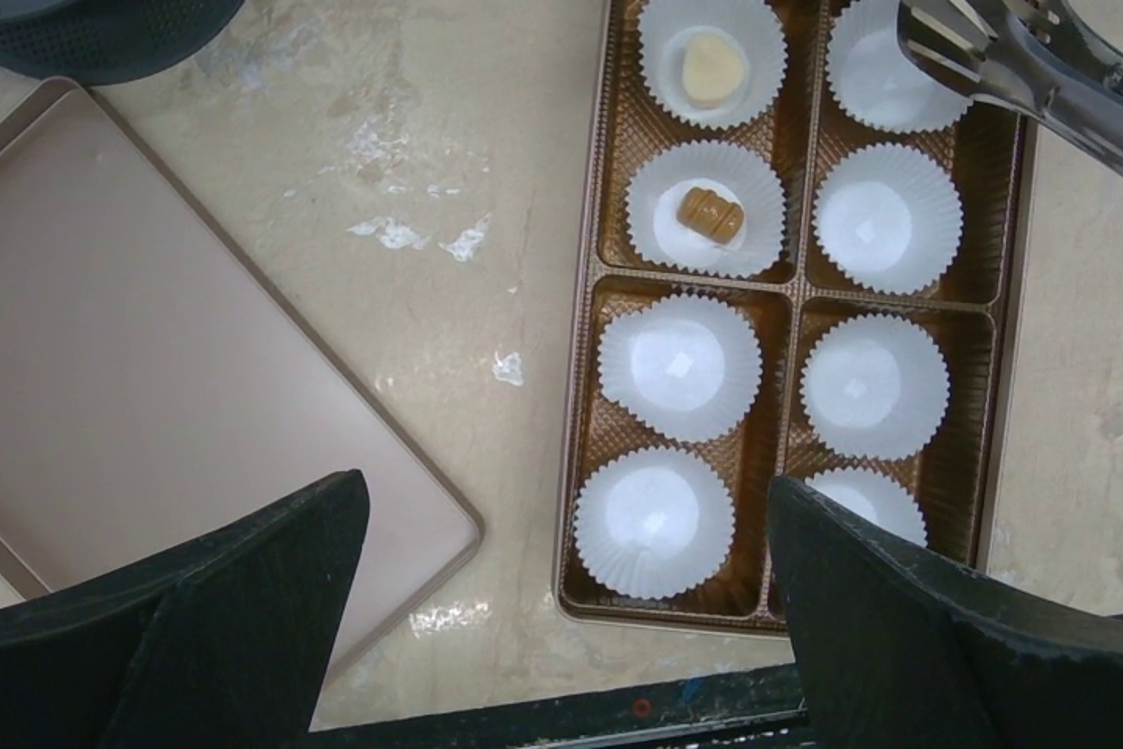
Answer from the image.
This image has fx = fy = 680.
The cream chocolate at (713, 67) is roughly 0.032 m across.
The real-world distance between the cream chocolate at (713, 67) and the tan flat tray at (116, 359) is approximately 0.345 m.
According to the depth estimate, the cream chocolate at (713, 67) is 0.333 m from the camera.
